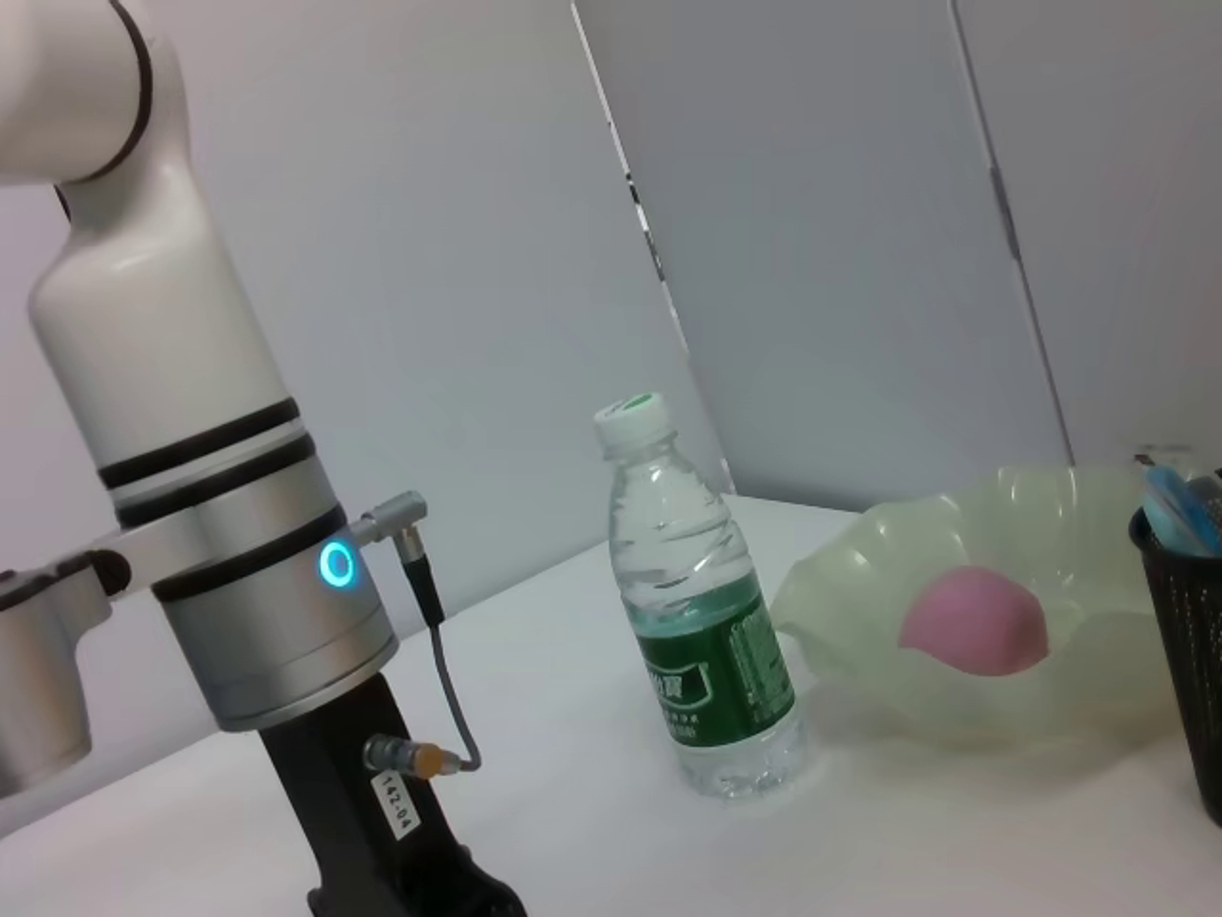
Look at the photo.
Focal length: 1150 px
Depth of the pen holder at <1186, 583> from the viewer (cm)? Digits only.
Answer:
35.8
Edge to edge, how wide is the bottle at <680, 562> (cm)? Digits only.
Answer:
5.7
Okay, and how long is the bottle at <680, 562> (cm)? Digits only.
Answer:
17.9
